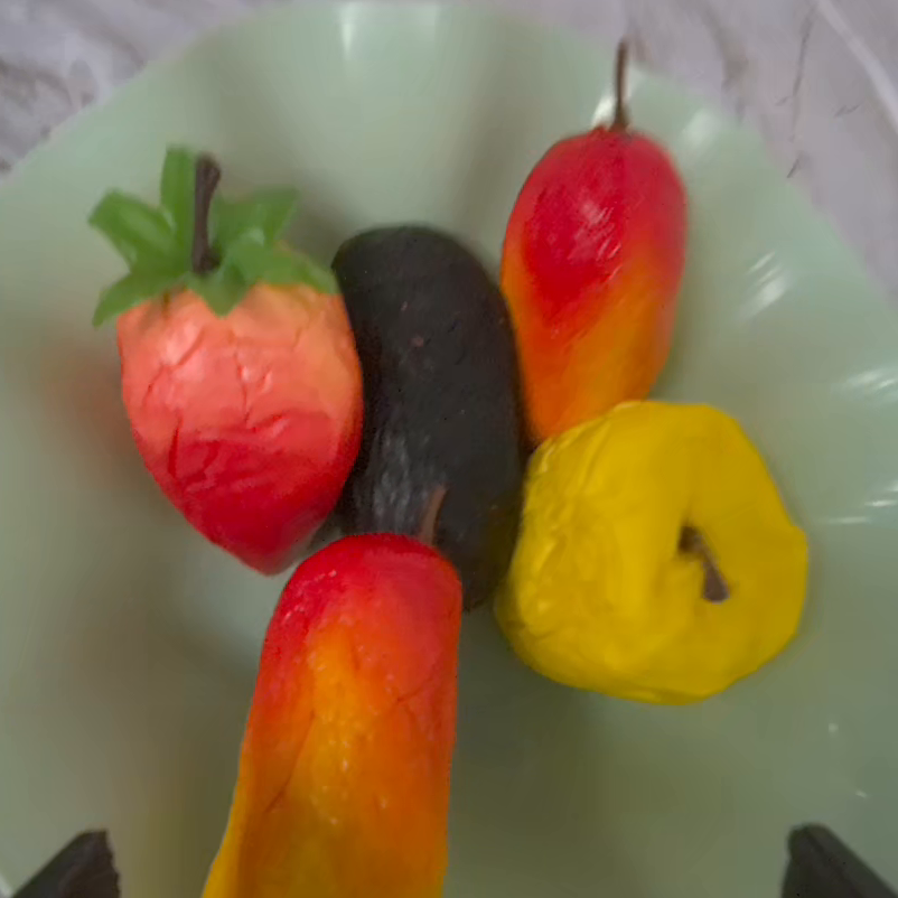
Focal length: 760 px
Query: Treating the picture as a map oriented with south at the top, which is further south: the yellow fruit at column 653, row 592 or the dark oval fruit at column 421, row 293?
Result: The dark oval fruit.
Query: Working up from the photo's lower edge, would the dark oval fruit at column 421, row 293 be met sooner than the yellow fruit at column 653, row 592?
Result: No.
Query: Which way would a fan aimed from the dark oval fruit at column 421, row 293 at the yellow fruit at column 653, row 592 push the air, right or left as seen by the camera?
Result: Right.
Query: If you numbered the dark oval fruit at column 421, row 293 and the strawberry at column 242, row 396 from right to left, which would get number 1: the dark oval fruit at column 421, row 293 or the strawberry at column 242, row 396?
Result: The dark oval fruit.
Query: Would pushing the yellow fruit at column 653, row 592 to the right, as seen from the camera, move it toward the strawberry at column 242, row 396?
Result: No.
